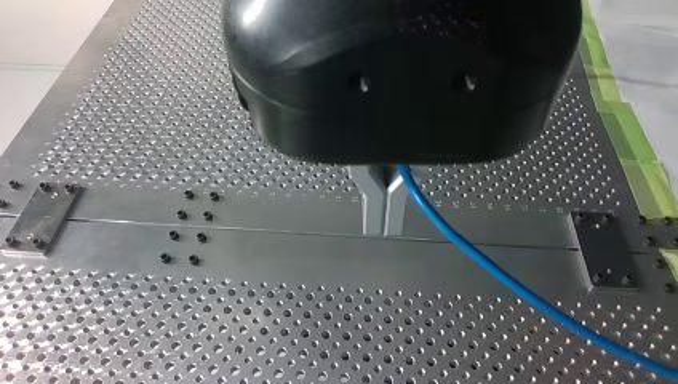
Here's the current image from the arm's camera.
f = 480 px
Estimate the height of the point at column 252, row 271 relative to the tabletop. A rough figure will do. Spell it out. zero millimetres
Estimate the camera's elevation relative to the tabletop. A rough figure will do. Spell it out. four hundred thirty-eight millimetres
